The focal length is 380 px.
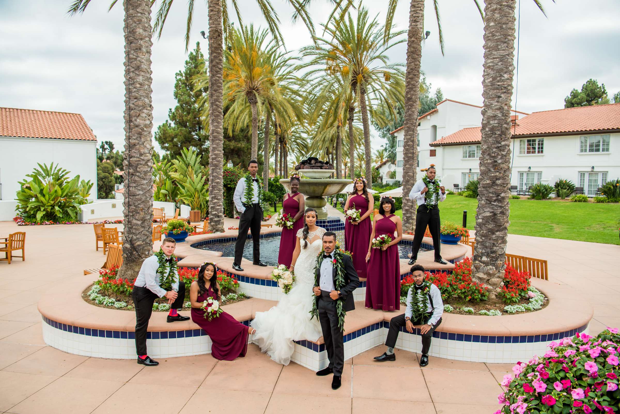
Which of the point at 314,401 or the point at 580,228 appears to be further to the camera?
the point at 580,228

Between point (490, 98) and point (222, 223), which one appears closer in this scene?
point (490, 98)

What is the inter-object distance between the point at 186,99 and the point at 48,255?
27561 millimetres

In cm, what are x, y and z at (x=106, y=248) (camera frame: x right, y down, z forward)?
(-693, 141, 1291)

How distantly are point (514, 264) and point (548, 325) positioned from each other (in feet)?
11.0

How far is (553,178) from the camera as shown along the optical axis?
3234cm

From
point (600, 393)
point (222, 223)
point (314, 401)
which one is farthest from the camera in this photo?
point (222, 223)

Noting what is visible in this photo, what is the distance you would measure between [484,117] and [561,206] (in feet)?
79.1

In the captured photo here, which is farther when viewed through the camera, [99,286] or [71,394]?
[99,286]

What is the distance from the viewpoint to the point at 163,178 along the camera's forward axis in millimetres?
25156

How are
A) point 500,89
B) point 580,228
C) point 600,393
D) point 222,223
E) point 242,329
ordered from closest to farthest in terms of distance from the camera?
point 600,393
point 242,329
point 500,89
point 222,223
point 580,228

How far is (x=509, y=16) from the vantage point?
19.8ft

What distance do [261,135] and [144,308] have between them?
39.7 metres

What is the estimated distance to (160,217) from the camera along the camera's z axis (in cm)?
1966

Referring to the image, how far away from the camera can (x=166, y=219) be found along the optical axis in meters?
20.7

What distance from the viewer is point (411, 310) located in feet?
16.5

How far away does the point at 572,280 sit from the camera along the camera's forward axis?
8.98m

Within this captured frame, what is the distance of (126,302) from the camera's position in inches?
239

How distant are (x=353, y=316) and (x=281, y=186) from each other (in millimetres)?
25601

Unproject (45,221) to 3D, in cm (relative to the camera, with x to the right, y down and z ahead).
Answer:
(-1362, 75, 1953)

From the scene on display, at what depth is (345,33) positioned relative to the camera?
19203 mm

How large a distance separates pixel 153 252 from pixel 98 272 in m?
1.97

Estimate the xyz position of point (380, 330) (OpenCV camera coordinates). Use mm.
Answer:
(1031, 1800, 5531)
